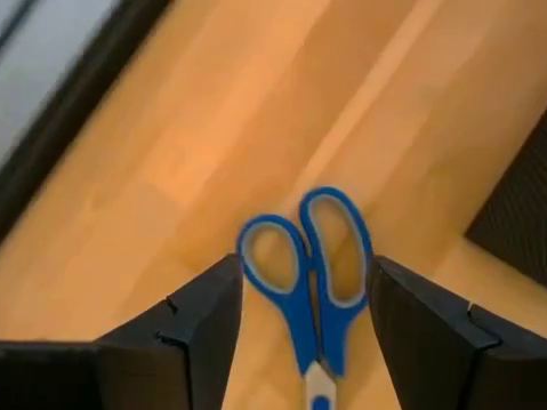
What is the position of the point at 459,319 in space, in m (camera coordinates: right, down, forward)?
(0.035, 0.021, 0.068)

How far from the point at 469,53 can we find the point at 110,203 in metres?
0.24

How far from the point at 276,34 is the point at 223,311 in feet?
0.69

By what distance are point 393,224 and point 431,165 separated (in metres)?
0.04

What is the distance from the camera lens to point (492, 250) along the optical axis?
0.20 m

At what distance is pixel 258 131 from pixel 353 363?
0.485ft

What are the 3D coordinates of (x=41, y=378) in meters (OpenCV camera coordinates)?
(-0.022, 0.017, 0.035)

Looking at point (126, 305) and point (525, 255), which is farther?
point (126, 305)

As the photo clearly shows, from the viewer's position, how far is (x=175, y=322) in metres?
0.07

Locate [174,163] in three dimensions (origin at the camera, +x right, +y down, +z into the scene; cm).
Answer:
(-6.4, -2.7, 23.9)

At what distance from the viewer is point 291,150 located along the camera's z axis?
0.755 feet

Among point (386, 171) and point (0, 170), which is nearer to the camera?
point (386, 171)

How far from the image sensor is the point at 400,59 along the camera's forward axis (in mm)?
230

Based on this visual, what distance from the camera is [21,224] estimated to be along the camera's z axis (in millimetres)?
246

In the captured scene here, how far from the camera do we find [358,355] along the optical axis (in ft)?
0.67

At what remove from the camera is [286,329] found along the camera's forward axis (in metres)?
0.21

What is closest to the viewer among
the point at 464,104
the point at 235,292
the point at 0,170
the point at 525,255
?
the point at 235,292

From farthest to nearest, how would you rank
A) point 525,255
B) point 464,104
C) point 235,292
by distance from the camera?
point 464,104, point 525,255, point 235,292

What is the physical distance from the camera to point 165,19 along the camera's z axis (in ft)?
0.85

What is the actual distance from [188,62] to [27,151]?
0.413 ft

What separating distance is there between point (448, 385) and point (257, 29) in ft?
0.78

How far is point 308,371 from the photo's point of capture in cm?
20.4

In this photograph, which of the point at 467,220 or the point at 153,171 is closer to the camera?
the point at 467,220
